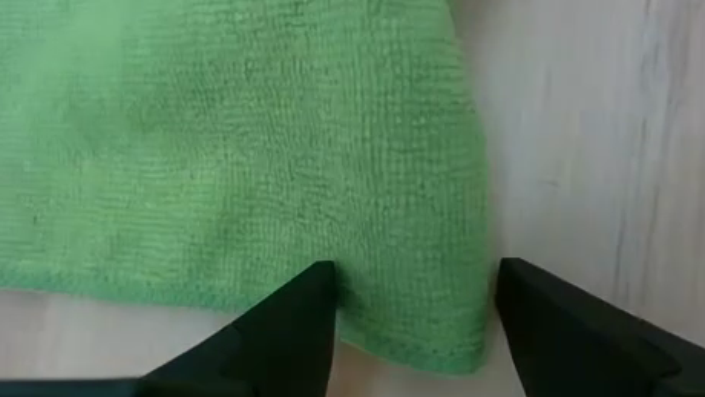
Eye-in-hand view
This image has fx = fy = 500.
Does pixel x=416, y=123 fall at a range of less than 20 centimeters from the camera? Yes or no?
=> Yes
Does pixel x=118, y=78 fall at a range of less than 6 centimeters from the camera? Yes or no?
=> No
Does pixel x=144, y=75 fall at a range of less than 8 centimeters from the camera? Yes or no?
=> No
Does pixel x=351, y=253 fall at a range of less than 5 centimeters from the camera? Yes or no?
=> No
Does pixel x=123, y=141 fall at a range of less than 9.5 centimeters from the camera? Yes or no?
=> No
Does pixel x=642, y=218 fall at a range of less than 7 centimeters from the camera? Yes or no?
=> No
